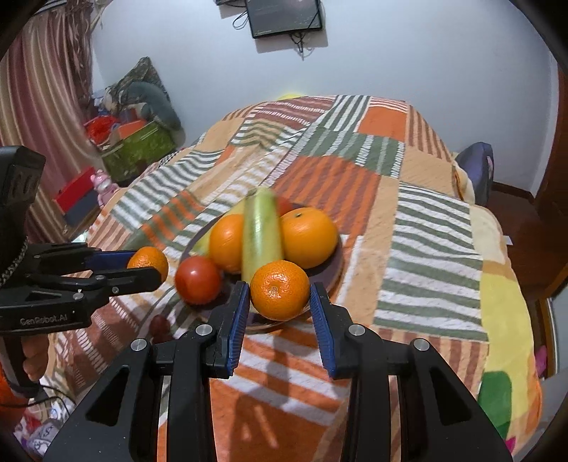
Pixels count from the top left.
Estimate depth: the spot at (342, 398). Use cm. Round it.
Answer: Roughly 13 cm.
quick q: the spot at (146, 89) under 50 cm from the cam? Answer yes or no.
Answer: No.
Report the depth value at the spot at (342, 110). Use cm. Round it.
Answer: Roughly 50 cm.
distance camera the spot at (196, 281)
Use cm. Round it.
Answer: Roughly 19 cm.
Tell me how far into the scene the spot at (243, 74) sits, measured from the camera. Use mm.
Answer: Roughly 1080 mm.
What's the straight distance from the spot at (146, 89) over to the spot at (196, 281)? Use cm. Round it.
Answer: Roughly 163 cm.
